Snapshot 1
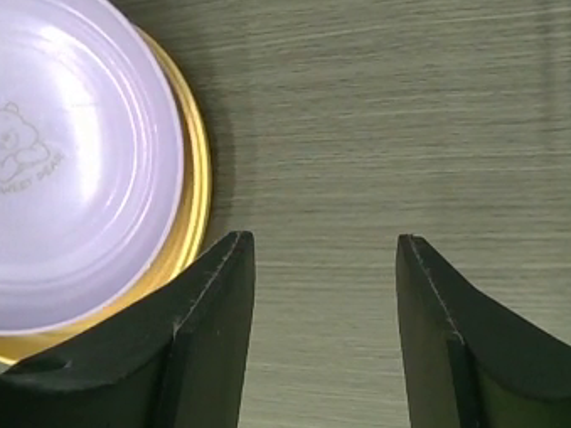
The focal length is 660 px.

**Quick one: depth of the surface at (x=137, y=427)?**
about 68 millimetres

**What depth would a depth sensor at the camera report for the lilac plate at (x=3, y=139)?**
about 372 millimetres

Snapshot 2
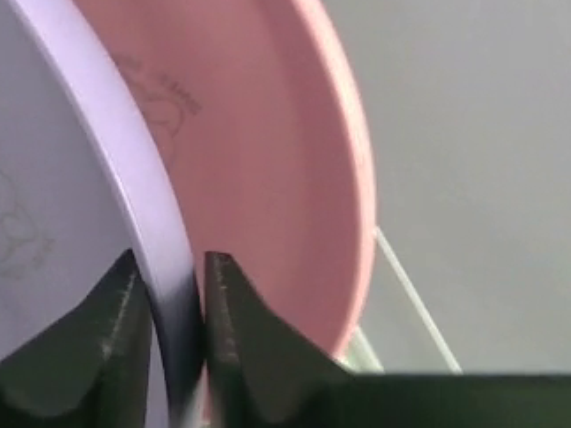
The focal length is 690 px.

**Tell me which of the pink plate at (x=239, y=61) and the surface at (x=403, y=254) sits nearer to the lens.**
the pink plate at (x=239, y=61)

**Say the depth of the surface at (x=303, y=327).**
about 195 millimetres

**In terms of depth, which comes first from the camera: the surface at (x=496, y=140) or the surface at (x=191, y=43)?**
the surface at (x=191, y=43)

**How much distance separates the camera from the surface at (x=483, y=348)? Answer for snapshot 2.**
about 418 millimetres

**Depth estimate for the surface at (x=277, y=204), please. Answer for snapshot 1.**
about 351 millimetres

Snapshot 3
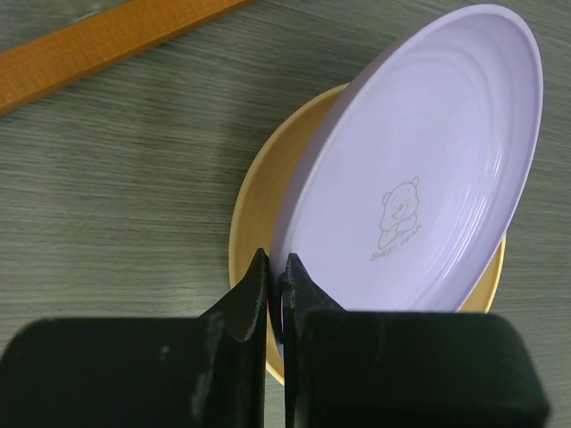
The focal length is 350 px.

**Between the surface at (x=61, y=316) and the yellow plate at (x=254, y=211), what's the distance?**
about 124 millimetres

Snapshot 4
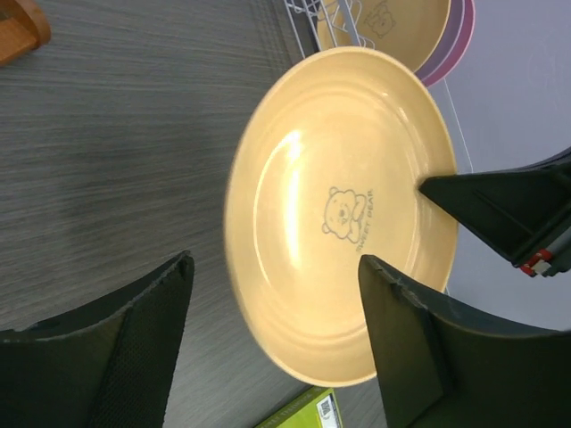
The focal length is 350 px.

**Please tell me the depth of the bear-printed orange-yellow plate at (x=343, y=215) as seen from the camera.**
about 224 millimetres

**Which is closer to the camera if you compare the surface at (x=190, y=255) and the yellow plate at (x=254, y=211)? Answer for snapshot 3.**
the yellow plate at (x=254, y=211)

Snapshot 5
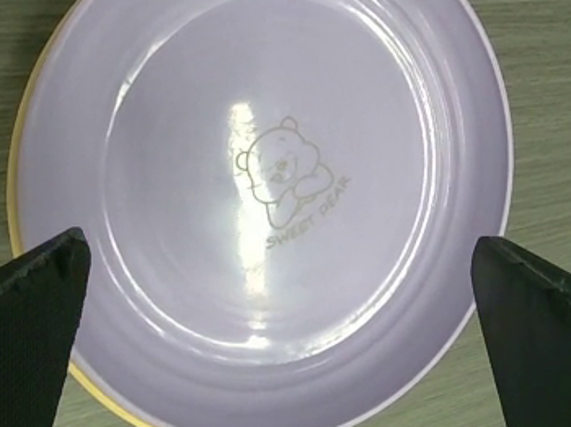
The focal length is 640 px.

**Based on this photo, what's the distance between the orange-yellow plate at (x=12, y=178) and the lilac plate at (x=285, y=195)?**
about 100 millimetres

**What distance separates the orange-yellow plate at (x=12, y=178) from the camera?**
about 190 millimetres

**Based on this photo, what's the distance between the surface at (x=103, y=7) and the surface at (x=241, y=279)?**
about 110 millimetres

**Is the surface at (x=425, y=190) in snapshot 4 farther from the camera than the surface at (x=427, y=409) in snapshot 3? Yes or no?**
yes

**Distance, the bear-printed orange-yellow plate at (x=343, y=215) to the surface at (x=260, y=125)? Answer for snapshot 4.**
about 89 millimetres

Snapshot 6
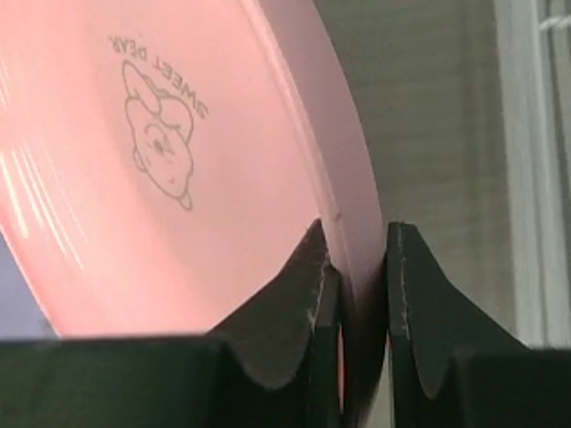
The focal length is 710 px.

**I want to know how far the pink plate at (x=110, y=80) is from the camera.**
about 198 millimetres

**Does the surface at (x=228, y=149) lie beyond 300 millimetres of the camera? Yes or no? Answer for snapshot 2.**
no

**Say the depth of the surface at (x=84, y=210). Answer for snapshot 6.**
about 236 millimetres

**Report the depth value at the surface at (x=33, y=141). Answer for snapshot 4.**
about 256 millimetres

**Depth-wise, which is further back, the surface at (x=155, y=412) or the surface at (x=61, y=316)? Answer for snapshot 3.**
the surface at (x=61, y=316)

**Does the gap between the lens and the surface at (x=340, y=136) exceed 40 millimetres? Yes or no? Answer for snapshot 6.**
yes

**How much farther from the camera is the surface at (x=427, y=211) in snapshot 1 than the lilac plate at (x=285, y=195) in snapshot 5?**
69 millimetres

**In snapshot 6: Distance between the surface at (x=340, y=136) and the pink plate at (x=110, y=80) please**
about 105 millimetres

